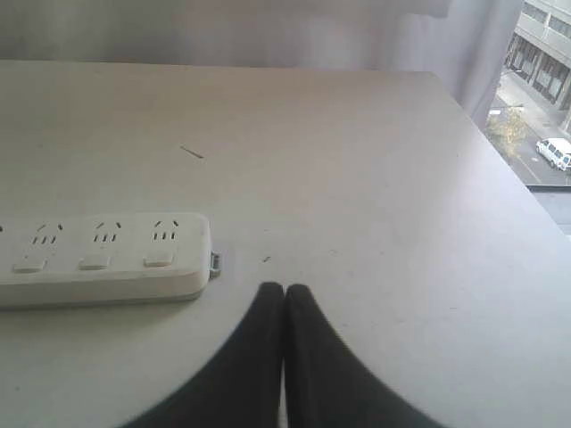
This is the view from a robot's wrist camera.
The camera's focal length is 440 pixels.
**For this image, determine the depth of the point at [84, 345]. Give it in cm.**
28.0 cm

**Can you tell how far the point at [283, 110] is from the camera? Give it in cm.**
56.1 cm

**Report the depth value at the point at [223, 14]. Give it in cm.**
66.4 cm

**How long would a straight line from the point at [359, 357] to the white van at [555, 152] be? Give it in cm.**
205.5 cm

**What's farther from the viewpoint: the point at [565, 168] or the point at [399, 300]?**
the point at [565, 168]

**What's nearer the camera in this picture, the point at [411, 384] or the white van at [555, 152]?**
the point at [411, 384]

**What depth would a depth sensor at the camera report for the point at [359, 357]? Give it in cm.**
27.3 cm

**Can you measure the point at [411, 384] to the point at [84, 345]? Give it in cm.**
20.2 cm

